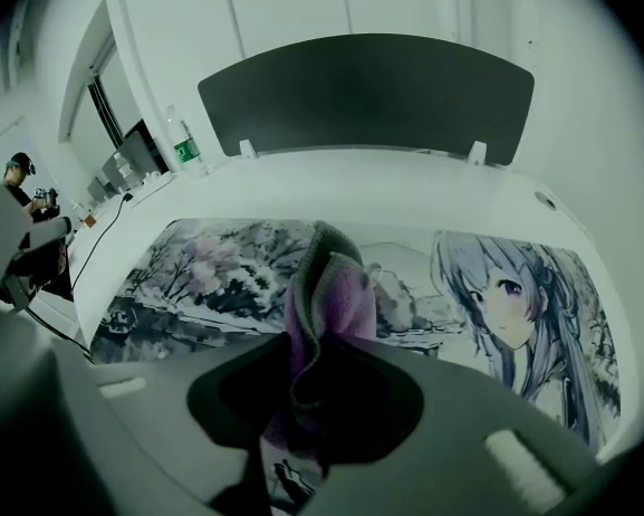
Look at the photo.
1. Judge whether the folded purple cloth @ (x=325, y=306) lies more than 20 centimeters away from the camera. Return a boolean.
false
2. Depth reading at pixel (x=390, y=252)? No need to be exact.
Its depth is about 17 centimeters.
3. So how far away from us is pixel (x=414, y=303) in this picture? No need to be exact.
About 14 centimeters from the camera.
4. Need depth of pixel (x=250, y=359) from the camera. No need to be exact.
Approximately 6 centimeters.
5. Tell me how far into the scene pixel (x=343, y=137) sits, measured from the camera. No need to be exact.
Approximately 35 centimeters.
